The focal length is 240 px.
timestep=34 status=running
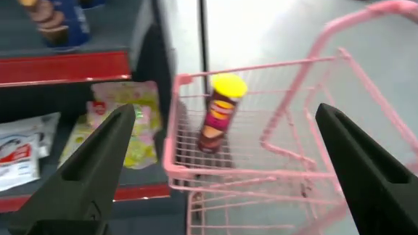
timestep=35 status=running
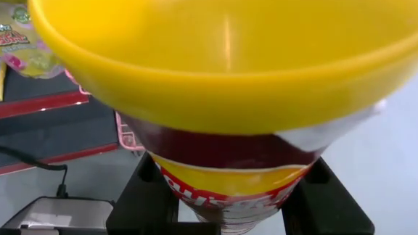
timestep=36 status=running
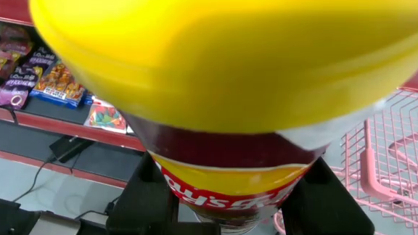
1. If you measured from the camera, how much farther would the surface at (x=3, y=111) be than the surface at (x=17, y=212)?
approximately 0.430 meters
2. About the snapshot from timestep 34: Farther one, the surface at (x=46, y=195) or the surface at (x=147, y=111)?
the surface at (x=147, y=111)
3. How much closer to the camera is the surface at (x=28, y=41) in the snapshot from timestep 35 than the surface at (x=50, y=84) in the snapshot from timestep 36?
0.167 meters
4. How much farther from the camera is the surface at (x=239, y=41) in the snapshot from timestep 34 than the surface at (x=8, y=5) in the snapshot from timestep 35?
1.761 meters
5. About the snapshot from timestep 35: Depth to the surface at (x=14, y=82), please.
approximately 0.636 meters
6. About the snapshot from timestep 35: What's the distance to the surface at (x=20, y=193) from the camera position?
approximately 0.972 meters
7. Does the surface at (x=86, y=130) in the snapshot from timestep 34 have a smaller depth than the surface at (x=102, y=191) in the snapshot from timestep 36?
yes
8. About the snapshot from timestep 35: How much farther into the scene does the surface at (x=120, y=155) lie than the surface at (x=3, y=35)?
approximately 0.549 meters
